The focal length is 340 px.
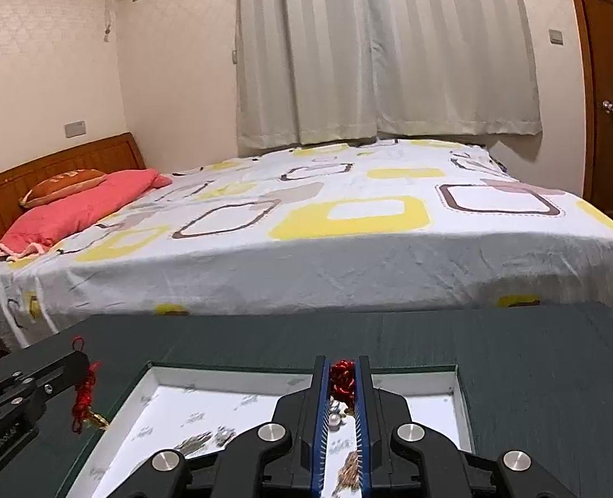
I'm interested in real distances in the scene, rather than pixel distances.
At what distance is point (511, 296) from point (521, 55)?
163.6 centimetres

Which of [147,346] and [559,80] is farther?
[559,80]

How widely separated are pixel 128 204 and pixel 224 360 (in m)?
1.22

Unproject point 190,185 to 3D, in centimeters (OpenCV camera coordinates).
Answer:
(-49.6, -27.4, 138.3)

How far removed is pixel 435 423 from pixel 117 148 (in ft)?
7.61

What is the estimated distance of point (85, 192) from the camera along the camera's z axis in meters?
1.26

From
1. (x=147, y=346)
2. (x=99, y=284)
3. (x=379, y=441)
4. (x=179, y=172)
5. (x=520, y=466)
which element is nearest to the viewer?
(x=520, y=466)

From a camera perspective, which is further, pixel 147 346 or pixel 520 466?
pixel 147 346

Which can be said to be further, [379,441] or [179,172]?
[179,172]

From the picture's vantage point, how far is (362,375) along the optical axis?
0.340 ft

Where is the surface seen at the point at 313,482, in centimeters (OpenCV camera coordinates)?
(0.0, 5.2, 6.3)

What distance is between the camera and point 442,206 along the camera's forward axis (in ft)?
1.79

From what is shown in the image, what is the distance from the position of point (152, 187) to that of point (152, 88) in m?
0.88

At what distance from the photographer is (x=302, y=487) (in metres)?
0.06

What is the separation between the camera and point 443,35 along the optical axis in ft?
4.52

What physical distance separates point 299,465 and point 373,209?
0.54 meters

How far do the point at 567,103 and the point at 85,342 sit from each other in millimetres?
2262

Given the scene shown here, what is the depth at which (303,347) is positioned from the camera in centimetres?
40.7

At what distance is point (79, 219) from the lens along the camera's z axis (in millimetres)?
1127

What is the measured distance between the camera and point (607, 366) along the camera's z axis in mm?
240

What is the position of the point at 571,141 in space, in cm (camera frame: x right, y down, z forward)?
(147.8, -67.0, 144.0)

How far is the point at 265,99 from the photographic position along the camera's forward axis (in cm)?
174.5

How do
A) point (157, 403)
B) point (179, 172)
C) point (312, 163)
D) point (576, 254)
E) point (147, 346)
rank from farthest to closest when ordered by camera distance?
point (179, 172)
point (312, 163)
point (147, 346)
point (576, 254)
point (157, 403)
